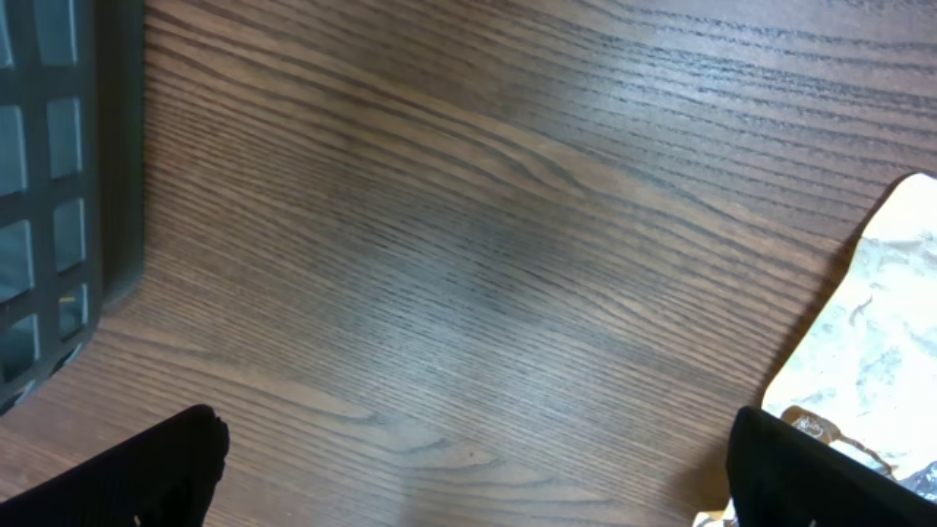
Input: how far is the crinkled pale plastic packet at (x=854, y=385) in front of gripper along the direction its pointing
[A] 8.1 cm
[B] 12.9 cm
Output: A
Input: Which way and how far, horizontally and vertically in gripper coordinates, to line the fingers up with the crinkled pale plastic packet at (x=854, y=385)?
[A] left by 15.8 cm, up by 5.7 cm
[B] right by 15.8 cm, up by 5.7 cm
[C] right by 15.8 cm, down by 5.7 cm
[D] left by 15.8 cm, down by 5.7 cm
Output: C
